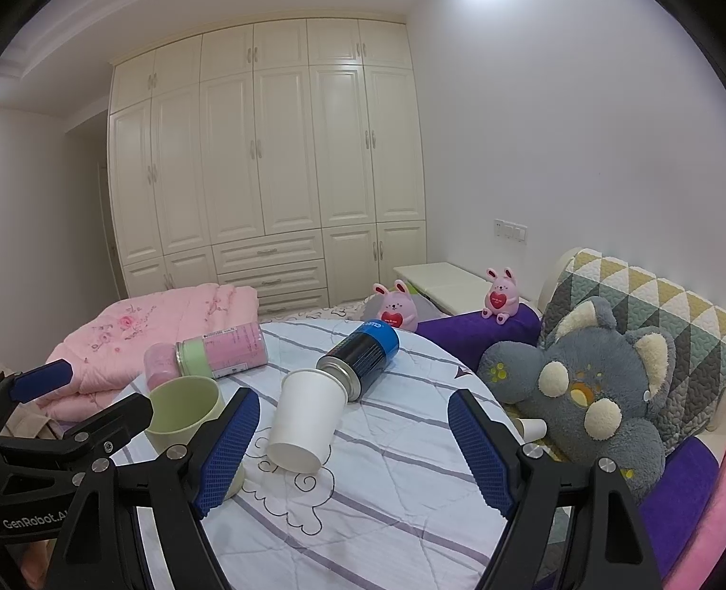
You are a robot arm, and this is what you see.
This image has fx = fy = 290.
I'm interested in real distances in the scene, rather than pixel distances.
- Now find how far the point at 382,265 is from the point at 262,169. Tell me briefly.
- About 3.7 ft, straight-line.
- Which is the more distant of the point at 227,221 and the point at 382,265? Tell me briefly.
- It would be the point at 382,265.
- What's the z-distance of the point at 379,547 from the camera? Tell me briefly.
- About 0.5 ft.
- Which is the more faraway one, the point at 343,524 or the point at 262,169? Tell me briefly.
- The point at 262,169 is the farther one.
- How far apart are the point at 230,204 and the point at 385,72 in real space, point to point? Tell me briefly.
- Best guess: 5.0 ft.
